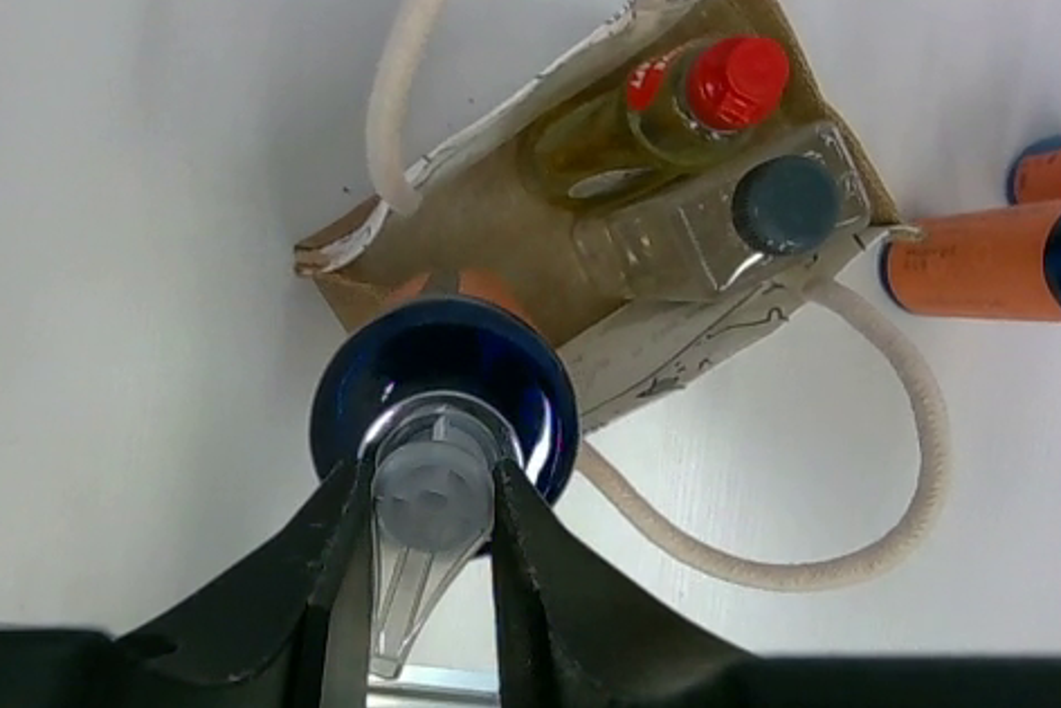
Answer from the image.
> Which object lies further away from the lens, the canvas bag at (x=452, y=210) or the dark round cap at (x=783, y=203)?
The canvas bag is farther.
> Looking at the dark round cap at (x=783, y=203), how wide is it?
roughly 3.7 cm
> width check, the red cap at (x=738, y=79) vs 1.4 cm: is it wider
Yes or no?
yes
> How far apart are the red cap at (x=738, y=79) and the canvas bag at (x=452, y=210) in real space, point to point?
About 21.3 cm, straight-line.
